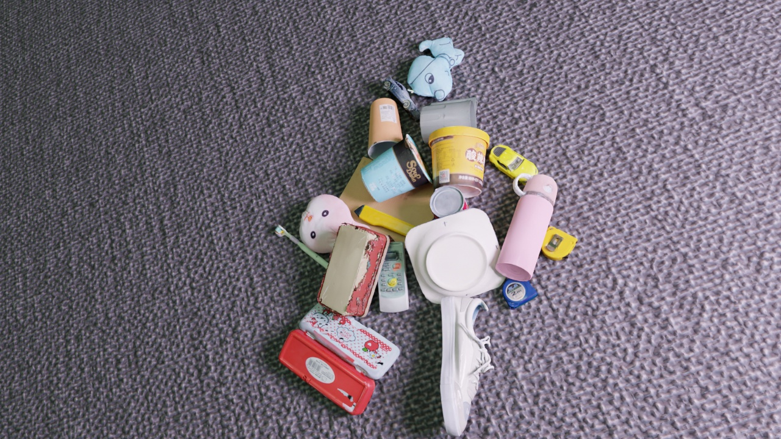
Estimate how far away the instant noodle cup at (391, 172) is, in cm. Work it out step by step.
Edge pixels: (363, 184), (421, 157)
Real size ≈ 12.7 cm
Apparent size = √((421 − 363)² + (184 − 157)²) = 64 px
Focal length ≈ 560 px
Depth = focal length × real size / apparent size = 560 × 12.7 / 64 = 111.1 cm
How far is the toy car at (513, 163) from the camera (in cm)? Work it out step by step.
Edge pixels: (492, 147), (534, 174)
Real size ≈ 9.9 cm
Apparent size = √((534 − 492)² + (174 − 147)²) = 50 px
Depth = focal length × real size / apparent size = 560 × 9.9 / 50 = 110.9 cm
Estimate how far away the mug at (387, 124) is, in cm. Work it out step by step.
Edge pixels: (380, 98), (377, 157)
Real size ≈ 12.6 cm
Apparent size = √((380 − 377)² + (157 − 98)²) = 59 px
Depth = focal length × real size / apparent size = 560 × 12.6 / 59 = 119.6 cm
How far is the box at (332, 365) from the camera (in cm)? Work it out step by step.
Edge pixels: (290, 332), (374, 388)
Real size ≈ 19.0 cm
Apparent size = √((374 − 290)² + (388 − 332)²) = 101 px
Depth = focal length × real size / apparent size = 560 × 19.0 / 101 = 105.3 cm
